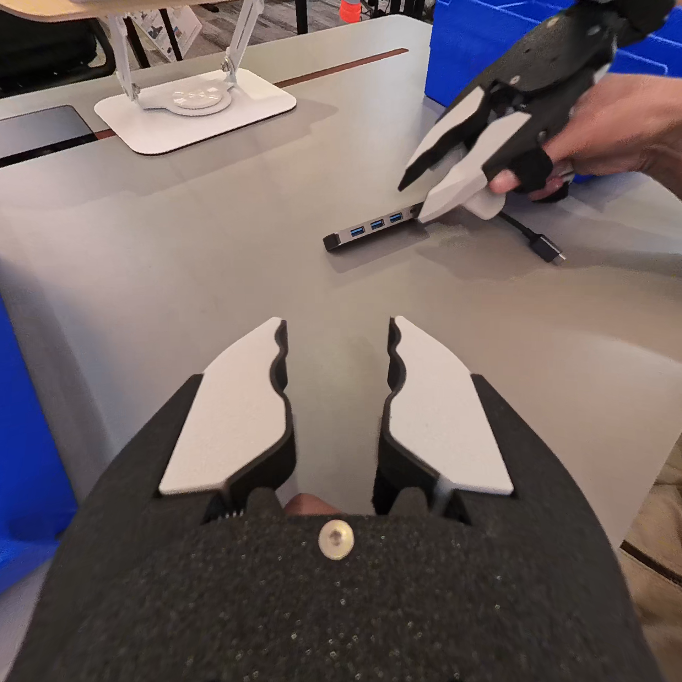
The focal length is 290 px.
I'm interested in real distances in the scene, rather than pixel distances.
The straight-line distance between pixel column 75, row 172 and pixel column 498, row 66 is 16.3 inches.
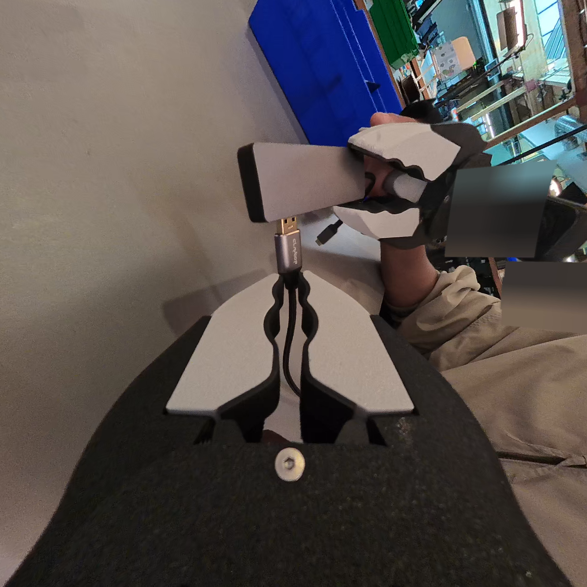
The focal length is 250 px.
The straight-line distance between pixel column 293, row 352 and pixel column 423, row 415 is 7.4 inches.
